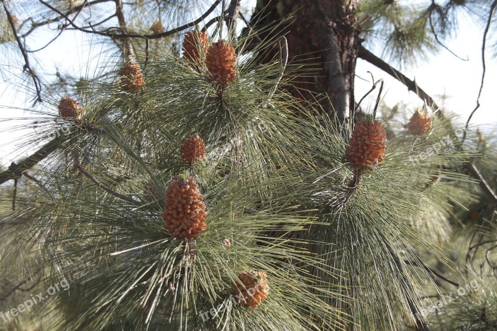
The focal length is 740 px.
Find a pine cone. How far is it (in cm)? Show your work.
Location: (184, 209)
Edges: (181, 178), (189, 240)
Size in the image = sqrt((189 - 181)^2 + (240 - 178)^2) = 63 px
Physical size ≈ 8.3 cm
Depth = focal length * physical size / size in the image = 740 * 8.3 / 63 = 97.5 cm
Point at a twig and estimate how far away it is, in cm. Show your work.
Location: (400, 78)
Edges: (359, 48), (443, 115)
Size in the image = sqrt((443 - 359)^2 + (115 - 48)^2) = 107 px
Physical size ≈ 24.7 cm
Depth = focal length * physical size / size in the image = 740 * 24.7 / 107 = 170.8 cm
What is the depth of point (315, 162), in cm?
123.0
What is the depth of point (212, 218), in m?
1.021
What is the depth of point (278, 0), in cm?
162.9
